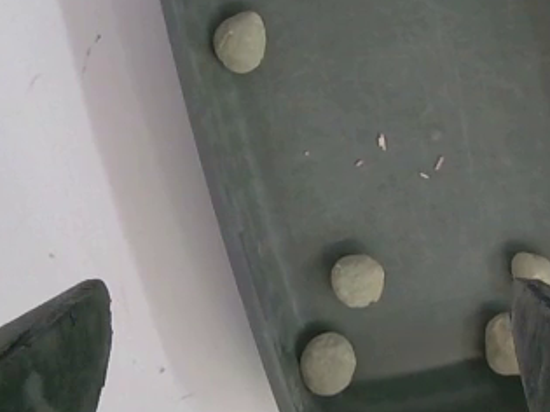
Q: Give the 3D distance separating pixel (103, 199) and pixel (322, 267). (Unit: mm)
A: 134 mm
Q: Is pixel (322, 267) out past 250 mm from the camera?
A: yes
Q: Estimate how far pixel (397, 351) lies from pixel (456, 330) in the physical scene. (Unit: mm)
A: 39 mm
